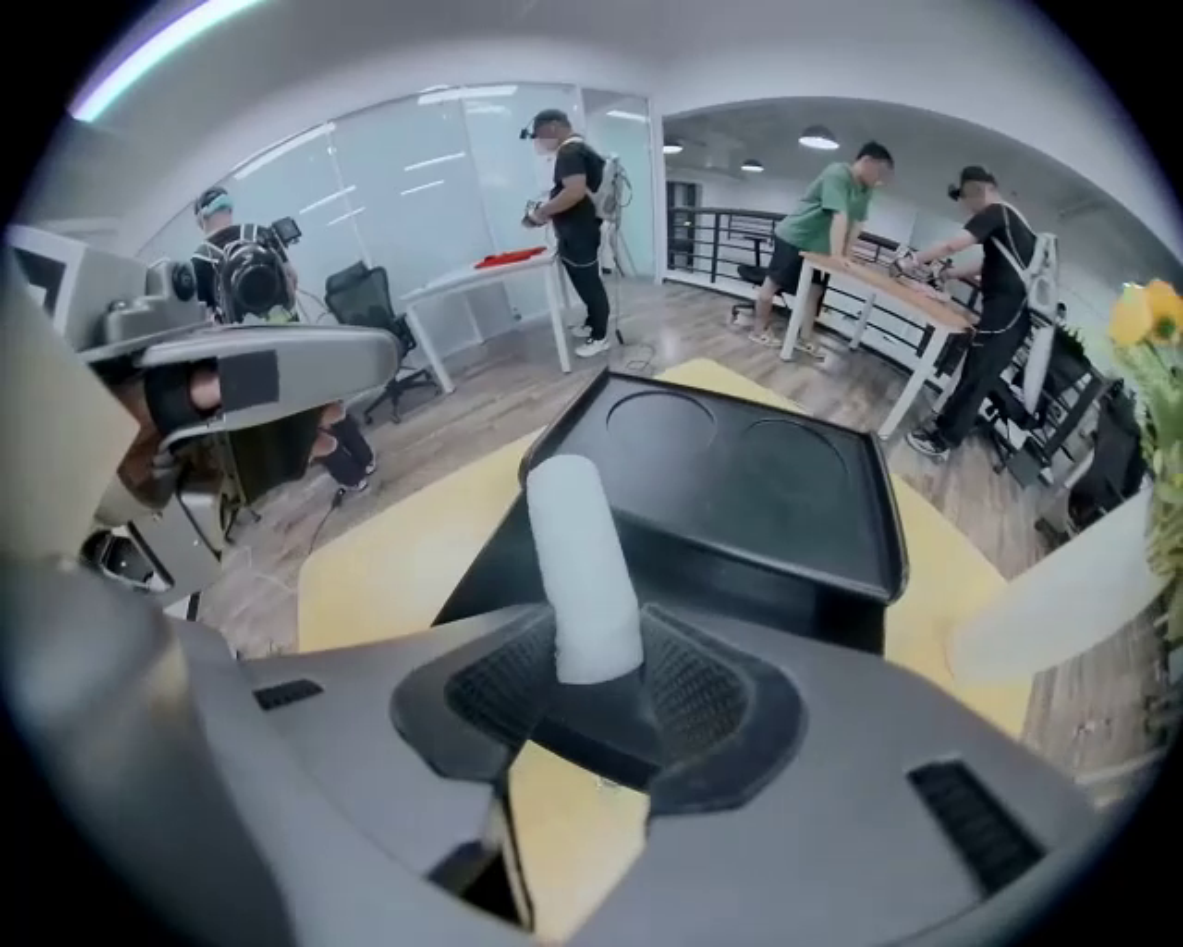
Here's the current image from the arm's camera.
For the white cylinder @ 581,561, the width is 3 cm.
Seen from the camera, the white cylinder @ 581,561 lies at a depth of 11 cm.
